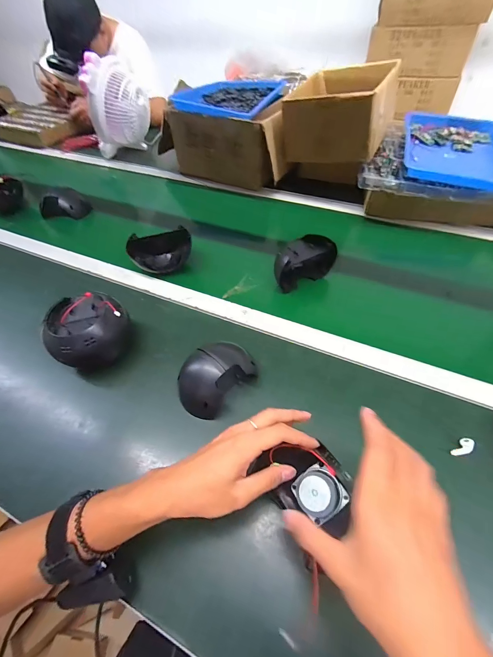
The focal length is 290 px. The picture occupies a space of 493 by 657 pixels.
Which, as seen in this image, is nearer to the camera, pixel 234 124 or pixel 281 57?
pixel 234 124

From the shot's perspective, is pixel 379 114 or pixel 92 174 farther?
pixel 92 174

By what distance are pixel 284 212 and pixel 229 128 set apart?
296 millimetres

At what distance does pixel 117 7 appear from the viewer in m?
1.476

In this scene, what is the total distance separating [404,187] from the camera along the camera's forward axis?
0.671 metres

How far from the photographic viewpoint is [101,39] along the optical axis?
43.89 inches

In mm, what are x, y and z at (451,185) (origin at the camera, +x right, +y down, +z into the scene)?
(471, -330, 669)

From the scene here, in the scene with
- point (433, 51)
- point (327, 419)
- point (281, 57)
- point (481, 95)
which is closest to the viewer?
point (327, 419)

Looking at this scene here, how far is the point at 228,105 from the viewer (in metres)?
0.825

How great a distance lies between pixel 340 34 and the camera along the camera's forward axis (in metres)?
1.798

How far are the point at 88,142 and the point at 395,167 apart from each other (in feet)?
3.476

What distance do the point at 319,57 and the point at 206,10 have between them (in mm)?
735

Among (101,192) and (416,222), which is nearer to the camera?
(416,222)

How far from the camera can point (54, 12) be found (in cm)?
100.1

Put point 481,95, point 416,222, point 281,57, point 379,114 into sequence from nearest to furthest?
1. point 379,114
2. point 416,222
3. point 481,95
4. point 281,57

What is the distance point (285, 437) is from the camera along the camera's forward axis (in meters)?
0.305

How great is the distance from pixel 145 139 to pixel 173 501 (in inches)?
47.63

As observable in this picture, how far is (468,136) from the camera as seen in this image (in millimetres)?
777

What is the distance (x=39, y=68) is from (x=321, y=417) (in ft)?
5.422

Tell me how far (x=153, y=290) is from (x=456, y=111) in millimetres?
2127

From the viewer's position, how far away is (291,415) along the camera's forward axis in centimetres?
34.4

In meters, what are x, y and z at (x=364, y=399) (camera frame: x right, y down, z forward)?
(0.187, 0.112, 0.459)

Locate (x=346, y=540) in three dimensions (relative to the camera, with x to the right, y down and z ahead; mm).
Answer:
(77, 164, 224)
